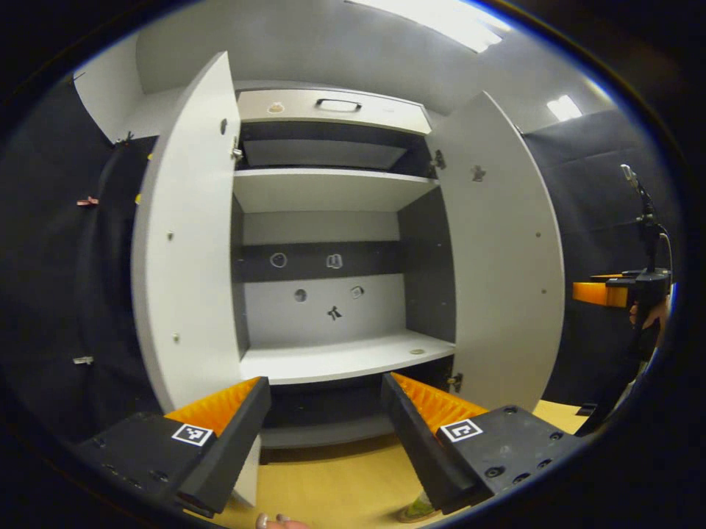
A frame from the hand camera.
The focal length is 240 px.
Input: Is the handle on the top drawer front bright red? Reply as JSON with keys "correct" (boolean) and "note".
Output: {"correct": false, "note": "The drawer handle is dark, not bright red."}
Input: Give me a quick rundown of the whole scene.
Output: A wide fisheye view faces a white cabinet with both doors swung open and its shelves mostly bare. Two black and orange gripper jaws reach in from the bottom, and another orange-tipped device is visible at the right. The surroundings are hung with dark material, with lights on the ceiling and a yellowish floor.
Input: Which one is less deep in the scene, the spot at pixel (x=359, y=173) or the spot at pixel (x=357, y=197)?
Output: The spot at pixel (x=359, y=173).
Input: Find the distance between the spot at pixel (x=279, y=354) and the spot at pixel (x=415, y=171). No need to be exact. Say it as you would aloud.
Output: Six hundred sixty-six millimetres.
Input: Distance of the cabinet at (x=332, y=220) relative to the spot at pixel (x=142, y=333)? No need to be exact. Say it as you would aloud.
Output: Six hundred thirty-one millimetres.
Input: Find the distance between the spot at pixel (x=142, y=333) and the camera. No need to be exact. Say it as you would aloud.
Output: One hundred eight millimetres.
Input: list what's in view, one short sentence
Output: A white cabinet with hinged doors, shelves and a drawer, black and orange gripper jaws with square markers, dark wall coverings, ceiling lights, a yellowish floor and part of someone's fingers or toes at the bottom edge.
